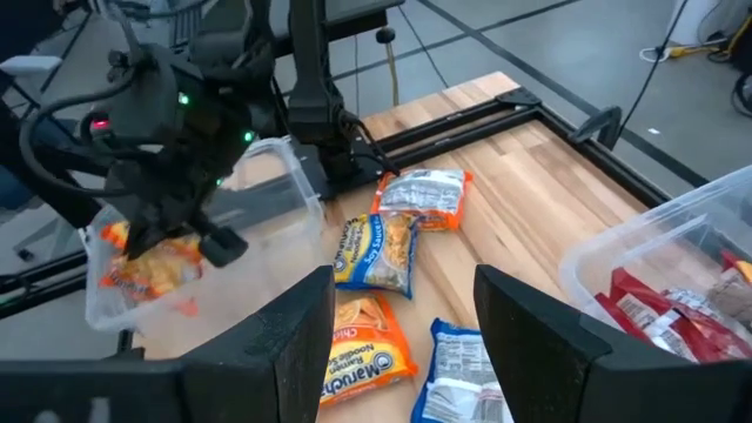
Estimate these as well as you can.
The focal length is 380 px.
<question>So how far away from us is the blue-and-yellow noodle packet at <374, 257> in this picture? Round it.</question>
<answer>48 cm</answer>
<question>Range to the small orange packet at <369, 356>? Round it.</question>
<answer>41 cm</answer>
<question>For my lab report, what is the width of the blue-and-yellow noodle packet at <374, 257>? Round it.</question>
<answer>10 cm</answer>
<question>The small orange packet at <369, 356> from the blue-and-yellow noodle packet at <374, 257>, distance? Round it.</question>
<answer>12 cm</answer>
